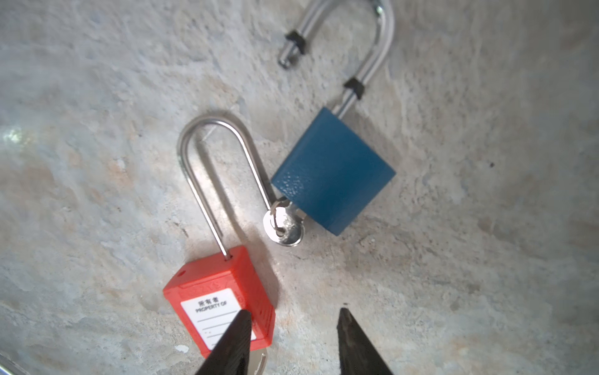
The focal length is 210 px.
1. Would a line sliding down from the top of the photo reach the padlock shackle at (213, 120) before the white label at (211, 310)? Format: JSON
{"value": "yes"}
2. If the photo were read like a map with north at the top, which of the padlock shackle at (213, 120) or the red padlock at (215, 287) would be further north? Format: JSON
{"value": "the padlock shackle"}
